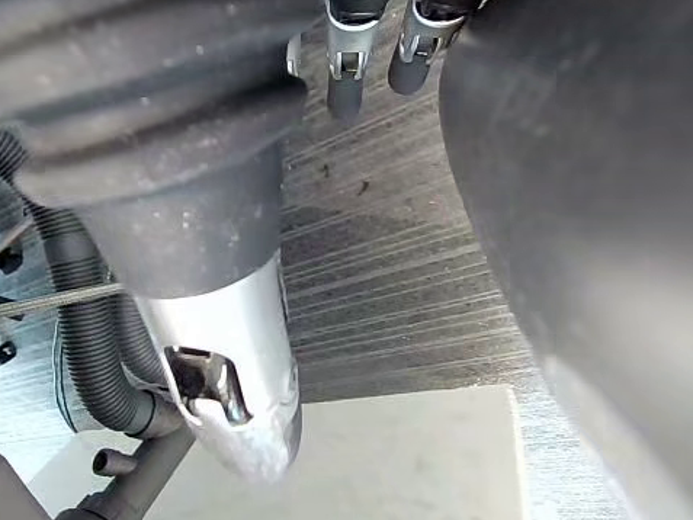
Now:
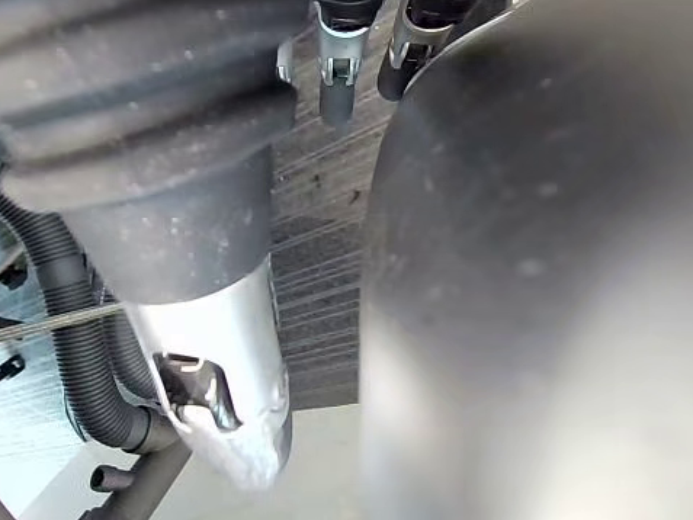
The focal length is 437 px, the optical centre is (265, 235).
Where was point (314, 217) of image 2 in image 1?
[321, 207]
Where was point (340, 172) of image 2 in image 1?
[350, 162]
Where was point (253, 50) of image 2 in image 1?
on the gripper
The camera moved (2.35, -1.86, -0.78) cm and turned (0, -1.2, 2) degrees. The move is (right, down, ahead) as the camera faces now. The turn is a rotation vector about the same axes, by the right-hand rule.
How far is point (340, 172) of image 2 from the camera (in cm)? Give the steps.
In image 1: (350, 162)
Lens distortion: small
Without the rotation = (350, 162) rotated by (0, 1.2, -2) degrees = (357, 159)
Disparity in x = 357 - 340 = 17 px
Pixels from centre = 357 - 265 = 92 px
Depth = (focal length · move right - pixels from centre · move ahead) / disparity = (437 · 2.35 - 92 · (-0.78)) / 17 = (1026.95 - (-71.76)) / 17 = 1098.71 / 17 = 64.6 cm
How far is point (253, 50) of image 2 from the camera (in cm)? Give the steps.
In image 1: it moves with the camera, so can't triangulate
Depth by eye ≈ 4.5 cm
